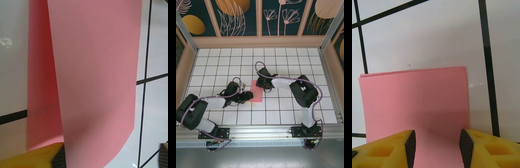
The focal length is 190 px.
From the end effector fingertips to the paper seen at (93, 63) it is 57mm.
